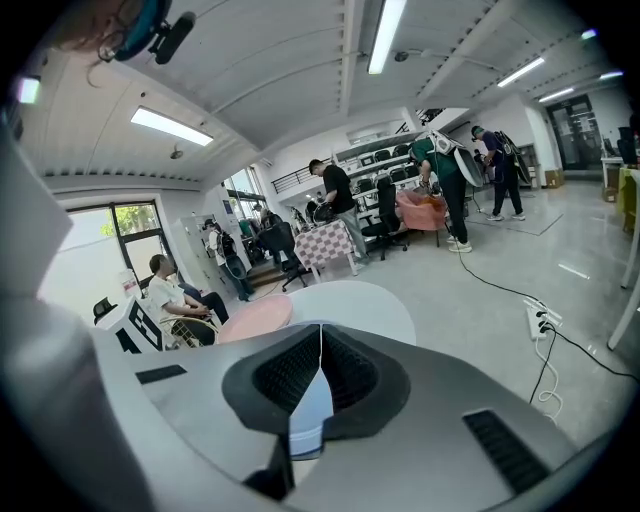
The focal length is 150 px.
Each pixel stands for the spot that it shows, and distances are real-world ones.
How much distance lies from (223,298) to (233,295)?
24.4 cm

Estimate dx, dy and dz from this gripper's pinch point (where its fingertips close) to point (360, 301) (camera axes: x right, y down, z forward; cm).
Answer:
(10.4, 7.4, 26.1)

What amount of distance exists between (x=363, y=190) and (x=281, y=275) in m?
2.143

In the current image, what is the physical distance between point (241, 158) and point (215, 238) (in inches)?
72.69

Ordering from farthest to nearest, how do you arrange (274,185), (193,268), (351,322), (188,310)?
(274,185)
(193,268)
(188,310)
(351,322)

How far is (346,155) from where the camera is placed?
2440 millimetres

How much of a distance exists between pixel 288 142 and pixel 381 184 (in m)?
2.050

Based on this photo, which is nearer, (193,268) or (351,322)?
(351,322)

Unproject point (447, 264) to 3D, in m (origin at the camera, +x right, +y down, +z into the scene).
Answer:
(1.321, 0.138, 1.330)

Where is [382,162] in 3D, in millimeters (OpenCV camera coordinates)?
(1014, -1498, 2240)

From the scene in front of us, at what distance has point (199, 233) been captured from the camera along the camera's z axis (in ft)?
7.969

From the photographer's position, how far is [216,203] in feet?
11.535

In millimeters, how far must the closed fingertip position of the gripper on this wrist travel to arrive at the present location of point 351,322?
243

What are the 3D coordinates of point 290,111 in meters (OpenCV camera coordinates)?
(-0.548, -2.423, 2.040)

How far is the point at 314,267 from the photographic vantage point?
1893mm

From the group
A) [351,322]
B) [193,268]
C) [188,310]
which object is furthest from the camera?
[193,268]

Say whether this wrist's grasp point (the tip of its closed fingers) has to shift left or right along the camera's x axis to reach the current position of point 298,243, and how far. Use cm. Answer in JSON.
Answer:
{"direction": "left", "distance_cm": 28.3}

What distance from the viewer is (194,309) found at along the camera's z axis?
116.9 cm

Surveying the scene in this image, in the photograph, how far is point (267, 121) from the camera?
209.5 centimetres

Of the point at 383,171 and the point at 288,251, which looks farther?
the point at 383,171

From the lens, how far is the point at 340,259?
271.3cm

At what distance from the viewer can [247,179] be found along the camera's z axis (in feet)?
14.578

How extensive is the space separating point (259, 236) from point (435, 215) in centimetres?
238.2

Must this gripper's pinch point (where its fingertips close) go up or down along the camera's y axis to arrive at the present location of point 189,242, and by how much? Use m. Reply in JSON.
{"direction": "up", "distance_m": 0.213}

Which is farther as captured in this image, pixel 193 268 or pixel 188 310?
pixel 193 268

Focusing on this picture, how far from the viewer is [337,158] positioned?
2.460 m

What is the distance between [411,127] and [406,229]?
2277 millimetres
